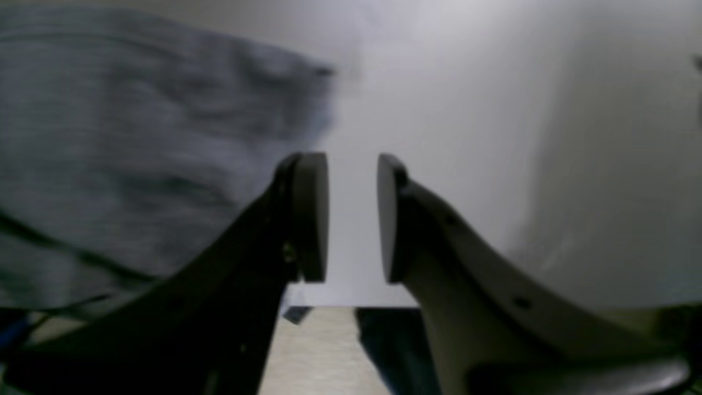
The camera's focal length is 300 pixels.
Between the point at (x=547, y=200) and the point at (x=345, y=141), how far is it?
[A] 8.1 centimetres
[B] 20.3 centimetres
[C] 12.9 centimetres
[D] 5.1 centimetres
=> B
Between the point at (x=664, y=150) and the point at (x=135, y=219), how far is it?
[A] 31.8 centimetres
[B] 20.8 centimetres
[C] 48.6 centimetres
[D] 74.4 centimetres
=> C
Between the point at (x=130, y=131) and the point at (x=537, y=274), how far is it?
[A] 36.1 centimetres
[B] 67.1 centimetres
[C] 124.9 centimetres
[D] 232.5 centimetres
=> A
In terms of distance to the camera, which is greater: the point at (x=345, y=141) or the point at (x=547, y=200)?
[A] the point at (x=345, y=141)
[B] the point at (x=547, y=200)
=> B
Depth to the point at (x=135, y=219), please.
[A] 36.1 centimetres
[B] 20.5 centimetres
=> B
